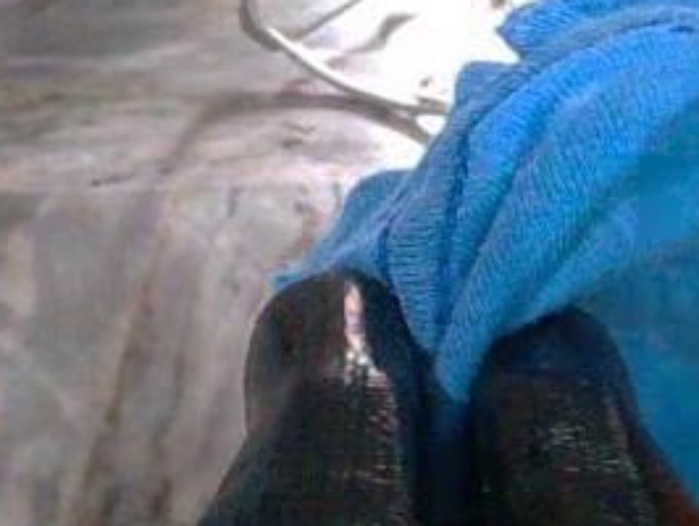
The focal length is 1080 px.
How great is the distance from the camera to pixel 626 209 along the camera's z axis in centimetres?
9.0

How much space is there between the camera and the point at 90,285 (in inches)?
48.09

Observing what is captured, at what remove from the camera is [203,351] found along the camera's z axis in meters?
1.13

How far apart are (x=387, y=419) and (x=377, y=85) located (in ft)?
4.98

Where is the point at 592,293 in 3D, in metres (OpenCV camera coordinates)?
(0.021, 0.003, 0.094)

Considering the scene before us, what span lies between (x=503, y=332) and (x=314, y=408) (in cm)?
2.0

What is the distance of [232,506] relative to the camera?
0.07 m

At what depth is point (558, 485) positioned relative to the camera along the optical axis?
0.07 metres

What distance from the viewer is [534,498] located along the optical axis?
6.5cm

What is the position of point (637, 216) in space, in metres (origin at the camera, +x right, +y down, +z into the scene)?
(0.024, -0.004, 0.090)

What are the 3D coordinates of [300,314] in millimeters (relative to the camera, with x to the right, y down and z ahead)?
(-4, 4, 81)

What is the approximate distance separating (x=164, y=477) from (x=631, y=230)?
959 mm

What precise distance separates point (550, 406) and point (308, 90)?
4.954 feet

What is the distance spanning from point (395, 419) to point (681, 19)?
46mm

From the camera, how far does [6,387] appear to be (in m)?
1.10

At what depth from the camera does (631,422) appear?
0.236 feet

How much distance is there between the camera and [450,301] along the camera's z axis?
86mm
